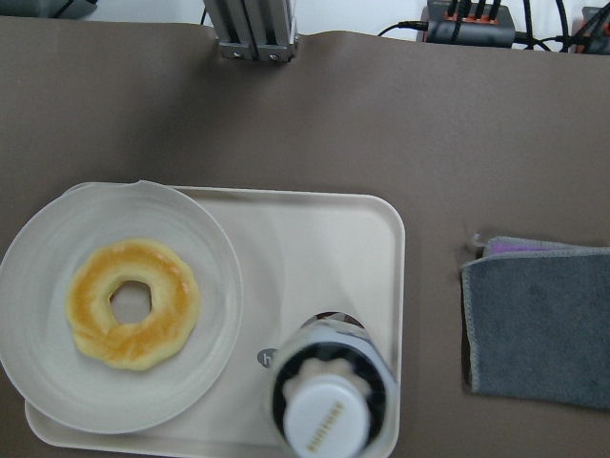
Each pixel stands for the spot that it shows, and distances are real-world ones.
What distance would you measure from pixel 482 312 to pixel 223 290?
21.5cm

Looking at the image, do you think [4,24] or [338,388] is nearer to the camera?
[338,388]

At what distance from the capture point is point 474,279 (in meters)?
0.365

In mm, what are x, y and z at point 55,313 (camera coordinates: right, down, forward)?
(-211, 72, 371)

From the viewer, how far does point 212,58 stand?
0.409 m

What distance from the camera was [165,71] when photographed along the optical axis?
410mm

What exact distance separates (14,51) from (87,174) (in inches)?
5.80

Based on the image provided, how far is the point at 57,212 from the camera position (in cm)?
36.4

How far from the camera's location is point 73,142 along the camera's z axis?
1.329ft

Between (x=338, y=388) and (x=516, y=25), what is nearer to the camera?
(x=338, y=388)

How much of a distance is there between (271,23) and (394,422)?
0.335 meters

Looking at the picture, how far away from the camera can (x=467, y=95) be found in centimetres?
39.3

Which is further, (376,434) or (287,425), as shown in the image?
(376,434)

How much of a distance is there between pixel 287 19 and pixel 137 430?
34.2cm

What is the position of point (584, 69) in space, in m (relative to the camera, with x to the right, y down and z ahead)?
(0.249, -0.141, 0.392)

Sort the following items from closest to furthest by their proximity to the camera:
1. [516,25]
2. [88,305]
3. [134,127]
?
[88,305], [134,127], [516,25]

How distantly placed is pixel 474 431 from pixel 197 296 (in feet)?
0.813

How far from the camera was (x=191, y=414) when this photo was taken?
14.37 inches

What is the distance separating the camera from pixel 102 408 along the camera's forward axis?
1.161 feet

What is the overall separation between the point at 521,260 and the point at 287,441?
0.863 feet

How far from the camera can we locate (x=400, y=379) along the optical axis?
14.28 inches

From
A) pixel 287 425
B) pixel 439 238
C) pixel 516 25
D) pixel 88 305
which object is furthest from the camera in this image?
pixel 516 25

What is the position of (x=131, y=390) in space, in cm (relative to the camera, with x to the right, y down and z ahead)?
(-14.5, 13.5, 36.4)
